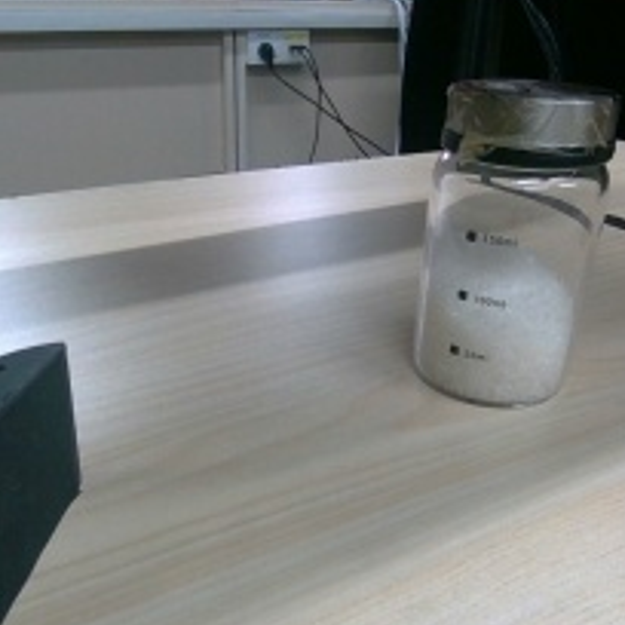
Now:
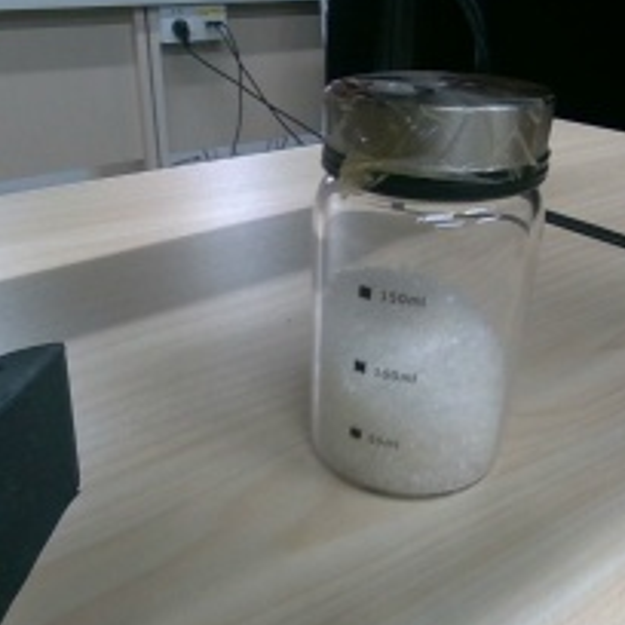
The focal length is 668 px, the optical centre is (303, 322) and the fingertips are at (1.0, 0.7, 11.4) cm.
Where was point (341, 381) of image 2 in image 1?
[445, 308]
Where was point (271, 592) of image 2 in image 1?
[382, 456]
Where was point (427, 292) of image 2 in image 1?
[519, 236]
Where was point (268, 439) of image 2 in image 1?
[378, 363]
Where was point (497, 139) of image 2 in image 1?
[577, 124]
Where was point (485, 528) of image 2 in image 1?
[554, 429]
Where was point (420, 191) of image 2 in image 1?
[519, 161]
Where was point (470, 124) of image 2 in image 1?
[558, 112]
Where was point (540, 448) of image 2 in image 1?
[598, 383]
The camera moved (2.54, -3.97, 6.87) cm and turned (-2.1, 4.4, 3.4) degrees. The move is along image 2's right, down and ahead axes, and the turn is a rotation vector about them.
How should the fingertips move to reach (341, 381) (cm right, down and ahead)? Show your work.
In image 1: (445, 308)
Lens distortion: small
With the camera's turn undone = (445, 308) rotated by (2.1, -4.4, -3.4) degrees = (391, 277)
Parallax in y = 277 - 381 = -104 px
Pixels from centre = 277 - 322 = -45 px
Depth = (focal length × move down - pixels from centre × move ahead) / parallax = (668 × (-3.97) - (-45) × 6.87) / (-104) = (-2651.96 - (-309.15)) / (-104) = -2342.81 / (-104) = 22.5 cm
Right of the camera = (x - centre x) × depth / focal length = (341 - 303) × 22.5 / 668 = 1.3 cm
Down from the camera = (y - centre y) × depth / focal length = (381 - 322) × 22.5 / 668 = 2.0 cm
Offset = (right, down, depth) - fingertips = (1.3, 2.0, 22.5) - (1.0, 0.7, 11.4) = (0.3, 1.3, 11.1) cm
Between the fingers? no
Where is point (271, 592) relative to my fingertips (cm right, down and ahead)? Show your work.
In image 1: (382, 456)
Lens distortion: small
With the camera's turn undone = (382, 456) rotated by (2.1, -4.4, -3.4) degrees = (337, 427)
Parallax in y = 427 - 592 = -165 px
Pixels from centre = 427 - 322 = 105 px
Depth = (focal length × move down - pixels from centre × move ahead) / parallax = (668 × (-3.97) - 105 × 6.87) / (-165) = (-2651.96 - 721.35) / (-165) = -3373.31 / (-165) = 20.4 cm
Right of the camera = (x - centre x) × depth / focal length = (271 - 303) × 20.4 / 668 = -1.0 cm
Down from the camera = (y - centre y) × depth / focal length = (592 - 322) × 20.4 / 668 = 8.2 cm
Offset = (right, down, depth) - fingertips = (-1.0, 8.2, 20.4) - (1.0, 0.7, 11.4) = (-2.0, 7.5, 9.0) cm
Between the fingers? no
